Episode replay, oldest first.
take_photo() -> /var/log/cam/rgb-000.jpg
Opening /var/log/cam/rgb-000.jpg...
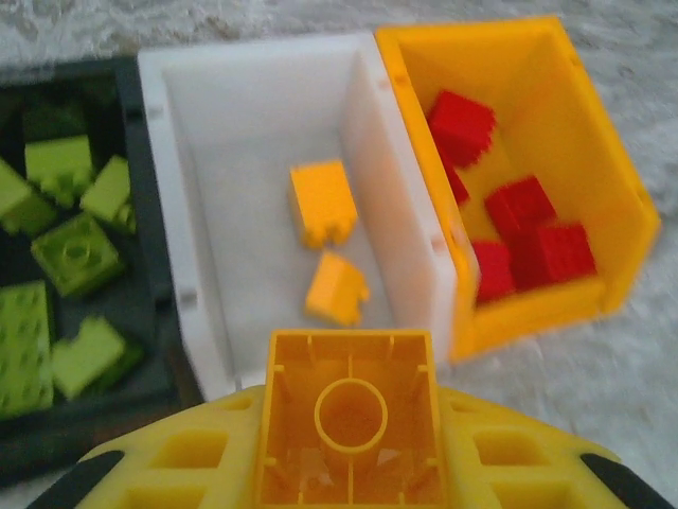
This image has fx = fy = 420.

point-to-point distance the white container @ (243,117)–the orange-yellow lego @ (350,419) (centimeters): 21
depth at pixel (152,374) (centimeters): 23
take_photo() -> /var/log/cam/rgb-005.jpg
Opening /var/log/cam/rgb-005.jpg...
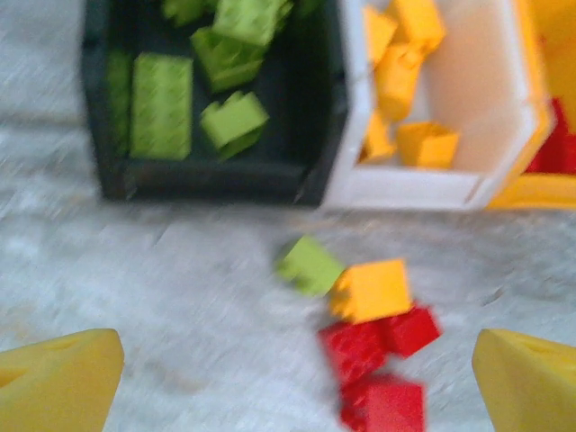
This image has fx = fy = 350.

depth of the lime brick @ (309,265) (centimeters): 20
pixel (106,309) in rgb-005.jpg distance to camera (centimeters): 20
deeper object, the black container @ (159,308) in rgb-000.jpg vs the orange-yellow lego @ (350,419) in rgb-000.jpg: black container
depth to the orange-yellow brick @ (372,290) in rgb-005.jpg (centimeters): 21
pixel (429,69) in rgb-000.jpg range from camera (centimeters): 25
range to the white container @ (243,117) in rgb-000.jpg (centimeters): 25
